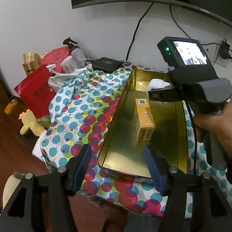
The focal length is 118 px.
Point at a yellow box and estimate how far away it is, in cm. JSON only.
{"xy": [145, 121], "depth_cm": 22.4}
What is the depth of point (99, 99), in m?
0.360
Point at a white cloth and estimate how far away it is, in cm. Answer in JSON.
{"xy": [73, 105], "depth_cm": 34.4}
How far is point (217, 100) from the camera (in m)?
0.090
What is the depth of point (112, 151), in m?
0.238
